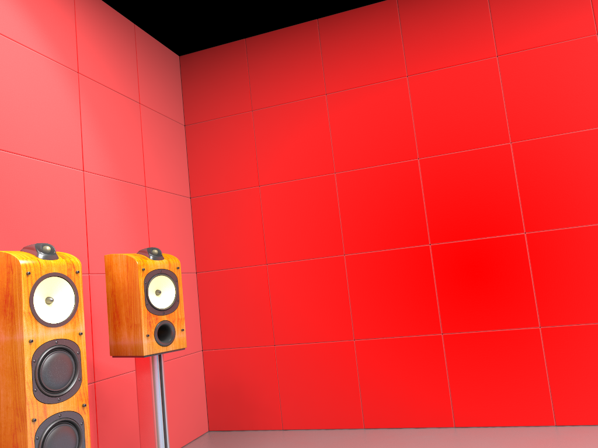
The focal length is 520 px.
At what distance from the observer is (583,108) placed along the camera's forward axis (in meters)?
2.73

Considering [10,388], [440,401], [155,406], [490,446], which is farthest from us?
[440,401]

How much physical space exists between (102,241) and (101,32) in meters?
1.14

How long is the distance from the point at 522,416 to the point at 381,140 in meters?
1.69

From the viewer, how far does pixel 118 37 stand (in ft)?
9.61

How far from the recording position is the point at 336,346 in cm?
305

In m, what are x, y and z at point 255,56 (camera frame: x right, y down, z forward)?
(-0.28, -1.09, 3.38)

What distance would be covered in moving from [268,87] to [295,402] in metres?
1.97

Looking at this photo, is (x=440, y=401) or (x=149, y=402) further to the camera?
(x=440, y=401)

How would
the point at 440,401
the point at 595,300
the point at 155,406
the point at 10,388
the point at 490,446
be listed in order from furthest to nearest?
the point at 440,401
the point at 595,300
the point at 490,446
the point at 155,406
the point at 10,388

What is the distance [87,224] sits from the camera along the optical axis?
248 cm

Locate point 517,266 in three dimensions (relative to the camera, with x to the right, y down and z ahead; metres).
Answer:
(1.17, 0.23, 2.77)

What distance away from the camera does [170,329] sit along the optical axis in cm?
204

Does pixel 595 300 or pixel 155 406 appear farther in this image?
pixel 595 300

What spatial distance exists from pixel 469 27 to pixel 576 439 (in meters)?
2.23

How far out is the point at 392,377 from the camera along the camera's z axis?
115 inches

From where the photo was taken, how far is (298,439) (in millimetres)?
2888

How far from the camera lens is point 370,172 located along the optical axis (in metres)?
3.07

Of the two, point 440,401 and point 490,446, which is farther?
point 440,401

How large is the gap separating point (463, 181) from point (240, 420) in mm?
1966

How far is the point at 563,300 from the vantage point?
269 centimetres

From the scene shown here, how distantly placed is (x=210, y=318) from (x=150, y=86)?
1.50 meters

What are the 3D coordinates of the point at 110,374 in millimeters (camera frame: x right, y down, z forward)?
(-906, 724, 2484)
